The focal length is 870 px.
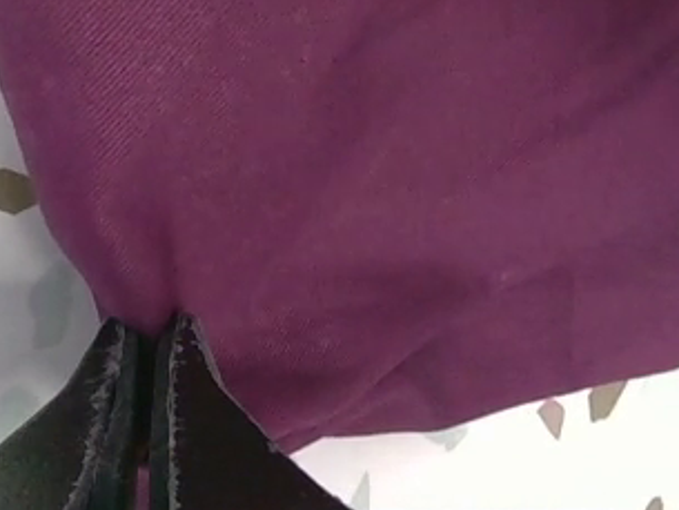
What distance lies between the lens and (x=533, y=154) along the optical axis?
0.19 meters

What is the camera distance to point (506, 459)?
8.91 inches

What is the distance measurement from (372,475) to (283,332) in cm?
5.3

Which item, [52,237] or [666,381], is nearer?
[52,237]

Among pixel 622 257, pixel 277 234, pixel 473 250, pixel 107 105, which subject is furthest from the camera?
pixel 622 257

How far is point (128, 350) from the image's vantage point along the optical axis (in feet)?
0.40

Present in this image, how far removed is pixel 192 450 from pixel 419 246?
98mm

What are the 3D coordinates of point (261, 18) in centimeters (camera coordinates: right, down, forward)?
(-1.3, -3.9, 14.2)

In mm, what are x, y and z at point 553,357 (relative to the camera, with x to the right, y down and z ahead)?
(48, 23, 213)

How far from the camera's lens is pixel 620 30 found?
7.46 inches

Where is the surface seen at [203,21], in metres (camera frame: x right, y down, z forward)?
(-0.022, -0.038, 0.136)

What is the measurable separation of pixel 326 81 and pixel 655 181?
93mm

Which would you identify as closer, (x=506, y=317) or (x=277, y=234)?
(x=277, y=234)

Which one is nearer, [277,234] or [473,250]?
[277,234]

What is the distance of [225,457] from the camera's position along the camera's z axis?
0.09 metres

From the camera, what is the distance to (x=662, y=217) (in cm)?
21.8

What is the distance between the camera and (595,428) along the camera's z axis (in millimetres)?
241

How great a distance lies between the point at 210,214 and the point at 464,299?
6.6 centimetres

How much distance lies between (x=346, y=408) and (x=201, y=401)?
3.19 inches

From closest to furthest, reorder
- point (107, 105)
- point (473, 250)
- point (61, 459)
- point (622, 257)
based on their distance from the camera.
point (61, 459) → point (107, 105) → point (473, 250) → point (622, 257)

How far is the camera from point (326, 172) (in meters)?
0.16

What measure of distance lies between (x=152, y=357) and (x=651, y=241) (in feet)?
0.45

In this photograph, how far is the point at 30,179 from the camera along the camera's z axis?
0.448 ft
